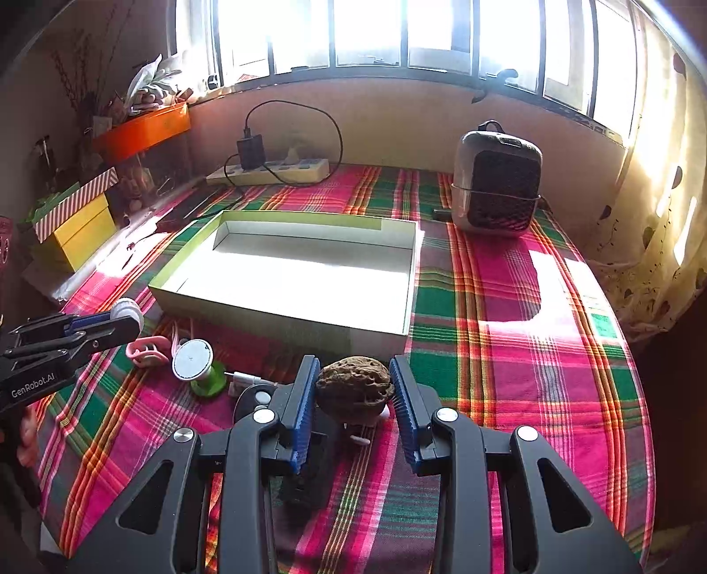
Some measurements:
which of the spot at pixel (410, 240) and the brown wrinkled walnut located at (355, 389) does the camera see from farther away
The spot at pixel (410, 240)

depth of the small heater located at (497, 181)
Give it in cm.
26 centimetres

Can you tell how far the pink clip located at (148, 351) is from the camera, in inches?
7 inches

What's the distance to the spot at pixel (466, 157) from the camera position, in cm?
26 centimetres

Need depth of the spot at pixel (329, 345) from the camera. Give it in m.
0.19 metres

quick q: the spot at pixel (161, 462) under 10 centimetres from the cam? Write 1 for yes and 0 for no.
1

